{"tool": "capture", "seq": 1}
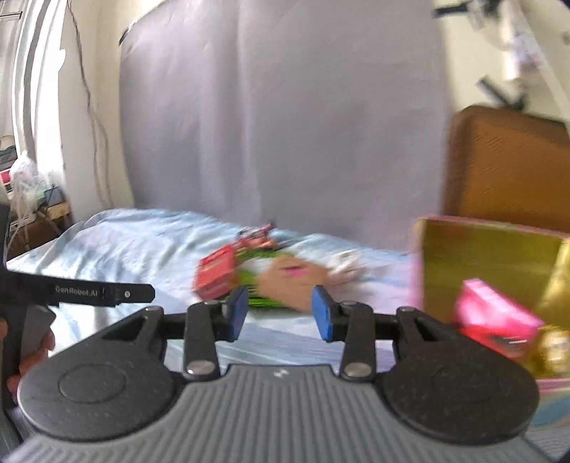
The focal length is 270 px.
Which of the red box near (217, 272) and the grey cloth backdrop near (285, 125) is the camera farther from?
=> The grey cloth backdrop.
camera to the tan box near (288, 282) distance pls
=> 27 centimeters.
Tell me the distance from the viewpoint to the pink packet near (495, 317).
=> 18 centimeters.
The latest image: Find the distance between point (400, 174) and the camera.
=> 38 centimeters.
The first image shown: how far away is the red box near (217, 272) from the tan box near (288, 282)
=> 9 centimeters.
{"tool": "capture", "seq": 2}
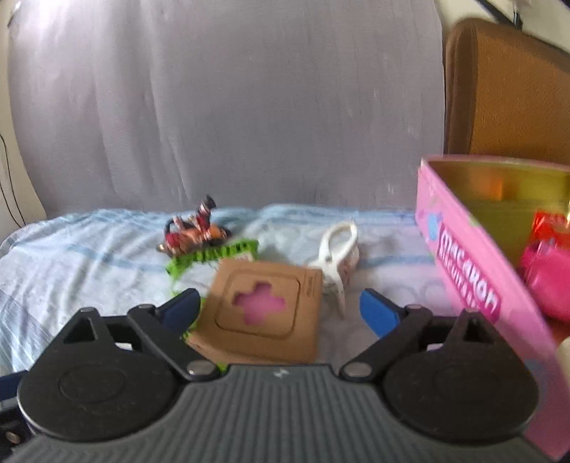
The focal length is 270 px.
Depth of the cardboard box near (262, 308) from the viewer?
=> 14 centimeters.
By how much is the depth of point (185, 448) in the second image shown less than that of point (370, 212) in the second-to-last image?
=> 39 centimeters.
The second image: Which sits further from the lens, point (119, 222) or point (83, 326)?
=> Point (119, 222).
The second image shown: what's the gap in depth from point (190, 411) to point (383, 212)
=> 25 centimeters.
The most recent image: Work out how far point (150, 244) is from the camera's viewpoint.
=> 29 centimeters.
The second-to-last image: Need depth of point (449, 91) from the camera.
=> 30 centimeters.
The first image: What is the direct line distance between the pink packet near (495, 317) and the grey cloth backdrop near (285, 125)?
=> 42 centimeters.
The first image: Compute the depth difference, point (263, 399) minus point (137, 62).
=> -48 centimeters.
